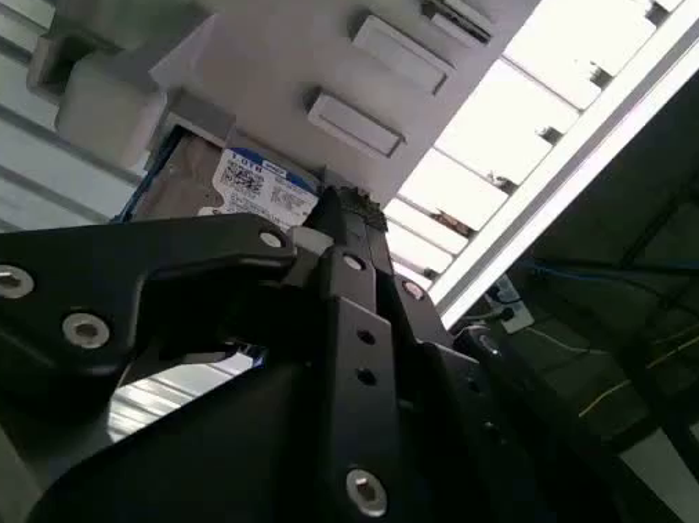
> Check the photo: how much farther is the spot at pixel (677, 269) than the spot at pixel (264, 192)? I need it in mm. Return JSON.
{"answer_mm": 862}
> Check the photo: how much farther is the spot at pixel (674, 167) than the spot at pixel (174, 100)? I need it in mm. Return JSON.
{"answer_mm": 940}
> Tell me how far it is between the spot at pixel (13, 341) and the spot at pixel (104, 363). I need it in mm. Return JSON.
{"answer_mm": 11}
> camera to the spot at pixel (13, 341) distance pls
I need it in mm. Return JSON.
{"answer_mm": 62}
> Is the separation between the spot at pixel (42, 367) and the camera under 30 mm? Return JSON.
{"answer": false}
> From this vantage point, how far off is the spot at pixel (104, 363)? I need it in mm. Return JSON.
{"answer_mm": 66}
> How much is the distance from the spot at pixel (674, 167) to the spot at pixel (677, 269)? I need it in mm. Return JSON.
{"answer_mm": 242}
